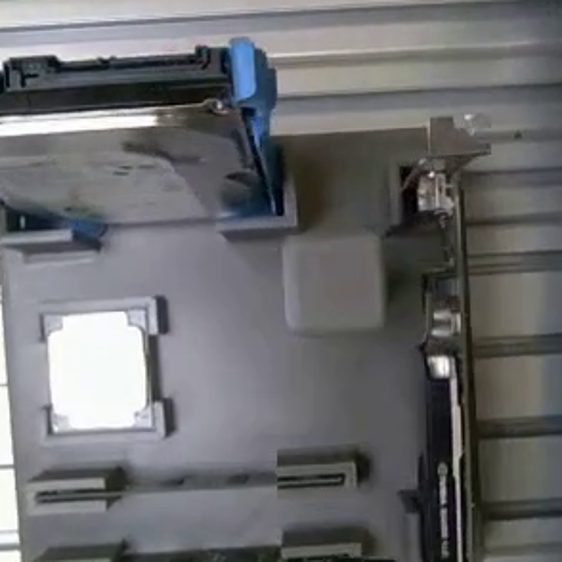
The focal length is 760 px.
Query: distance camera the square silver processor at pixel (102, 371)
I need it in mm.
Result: 336 mm
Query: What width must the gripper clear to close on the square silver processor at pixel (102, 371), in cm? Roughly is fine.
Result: 5 cm
